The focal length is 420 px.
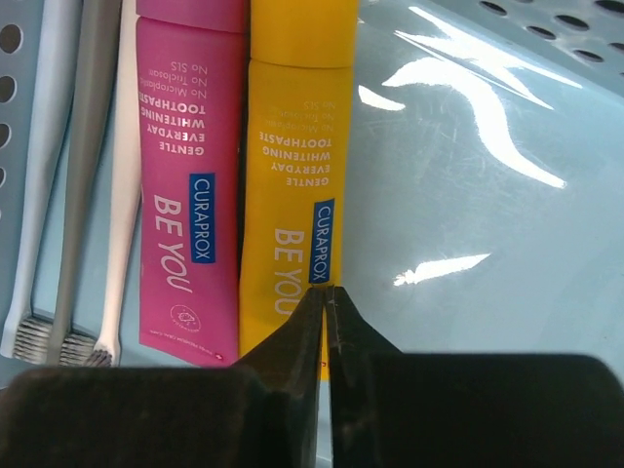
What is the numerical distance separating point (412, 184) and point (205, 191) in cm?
7.1

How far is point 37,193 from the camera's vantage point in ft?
0.500

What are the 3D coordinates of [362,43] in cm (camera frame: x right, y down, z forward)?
(1.6, -6.0, 13.3)

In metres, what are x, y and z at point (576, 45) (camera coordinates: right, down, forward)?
(0.070, -0.050, 0.109)

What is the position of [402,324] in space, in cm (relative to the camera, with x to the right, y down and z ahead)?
(3.6, 3.6, 16.9)

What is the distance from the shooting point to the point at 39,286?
174mm

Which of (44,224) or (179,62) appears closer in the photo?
(179,62)

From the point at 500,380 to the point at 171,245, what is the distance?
122mm

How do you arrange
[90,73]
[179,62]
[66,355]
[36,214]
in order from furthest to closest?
[66,355], [36,214], [90,73], [179,62]

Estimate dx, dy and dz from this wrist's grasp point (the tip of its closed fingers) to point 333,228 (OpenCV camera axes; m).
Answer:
(0.002, -0.022, -0.015)

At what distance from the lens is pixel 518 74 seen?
0.132 m

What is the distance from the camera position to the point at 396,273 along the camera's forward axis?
161 mm

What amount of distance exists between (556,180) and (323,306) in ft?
0.307

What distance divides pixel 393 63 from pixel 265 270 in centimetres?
7.8

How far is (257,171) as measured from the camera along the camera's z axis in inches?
4.89

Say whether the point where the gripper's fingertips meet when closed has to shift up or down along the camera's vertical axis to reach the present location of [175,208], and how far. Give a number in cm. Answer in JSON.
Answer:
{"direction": "up", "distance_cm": 2.8}

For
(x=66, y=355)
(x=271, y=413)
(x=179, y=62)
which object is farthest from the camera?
(x=66, y=355)

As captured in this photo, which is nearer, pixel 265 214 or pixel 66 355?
pixel 265 214

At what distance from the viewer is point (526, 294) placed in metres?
0.160

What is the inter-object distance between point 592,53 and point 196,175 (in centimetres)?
11.4

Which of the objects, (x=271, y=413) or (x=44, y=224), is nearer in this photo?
(x=271, y=413)

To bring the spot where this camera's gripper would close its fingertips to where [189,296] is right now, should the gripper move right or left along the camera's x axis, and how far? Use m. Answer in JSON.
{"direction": "left", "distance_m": 0.049}

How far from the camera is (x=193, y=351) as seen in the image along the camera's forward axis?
0.169m

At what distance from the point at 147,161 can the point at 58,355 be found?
0.352 ft

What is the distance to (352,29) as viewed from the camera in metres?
0.110

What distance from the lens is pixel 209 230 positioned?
0.135 meters

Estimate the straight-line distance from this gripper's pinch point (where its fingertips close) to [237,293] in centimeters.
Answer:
3.1
